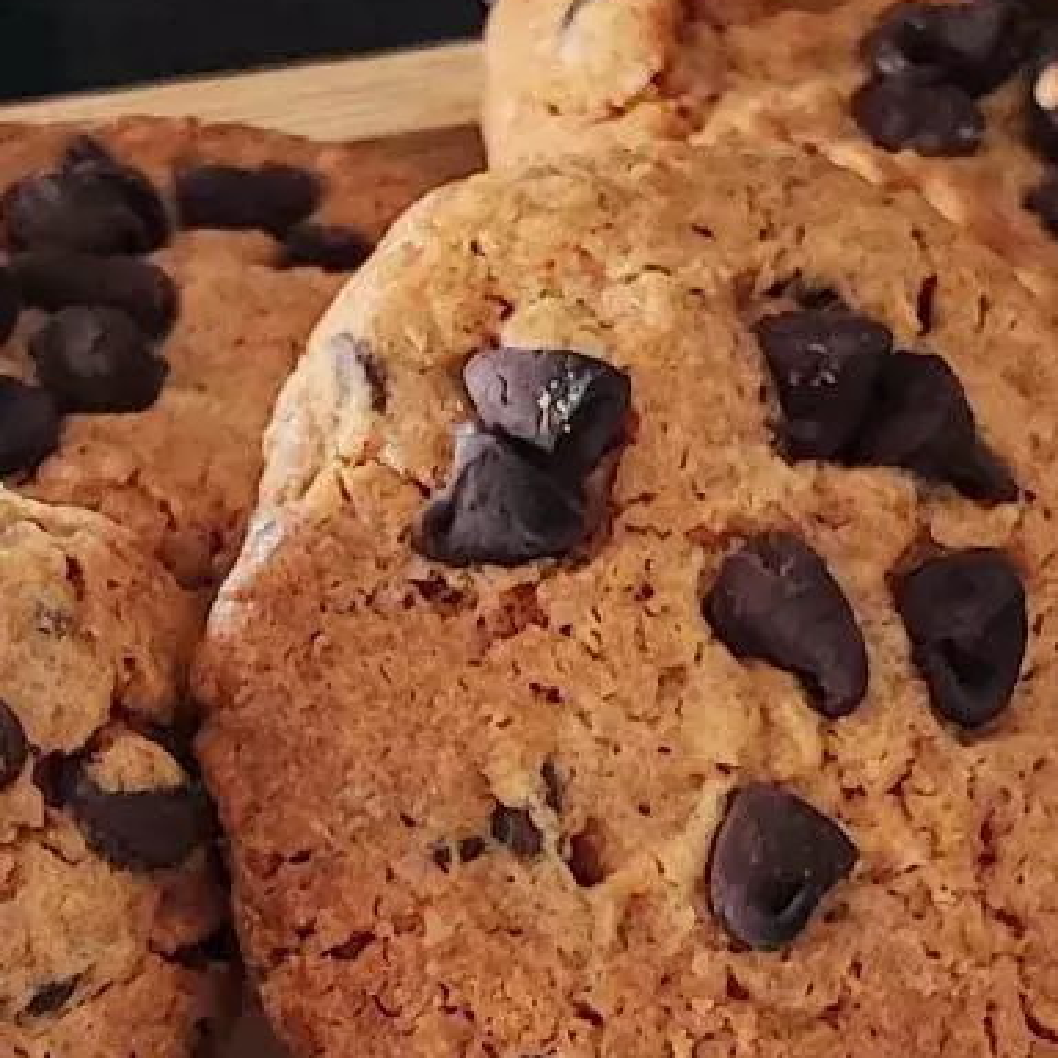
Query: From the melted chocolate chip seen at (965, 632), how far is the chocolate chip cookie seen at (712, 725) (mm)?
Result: 18 mm
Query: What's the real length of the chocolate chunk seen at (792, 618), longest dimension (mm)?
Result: 13 mm
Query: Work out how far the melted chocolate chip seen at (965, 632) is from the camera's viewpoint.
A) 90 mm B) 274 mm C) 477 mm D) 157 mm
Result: B) 274 mm
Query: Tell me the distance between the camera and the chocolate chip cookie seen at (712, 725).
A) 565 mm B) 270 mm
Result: B) 270 mm
